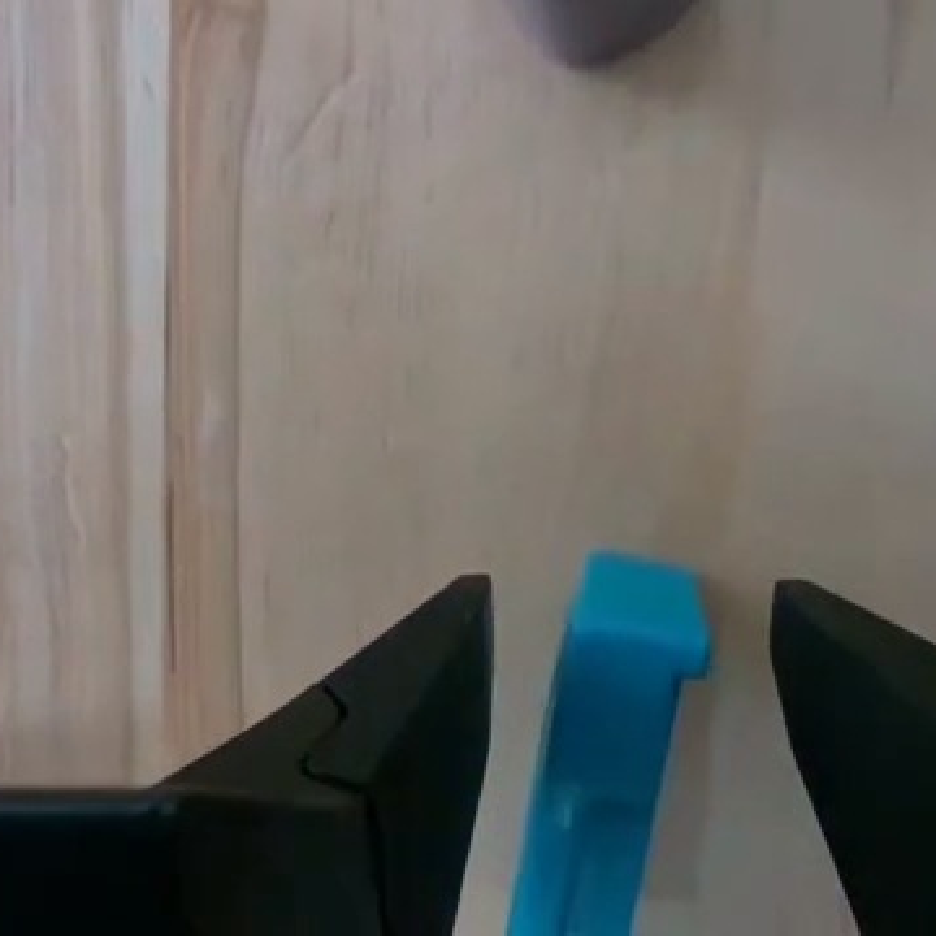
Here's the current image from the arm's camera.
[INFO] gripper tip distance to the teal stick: 1.7 cm.
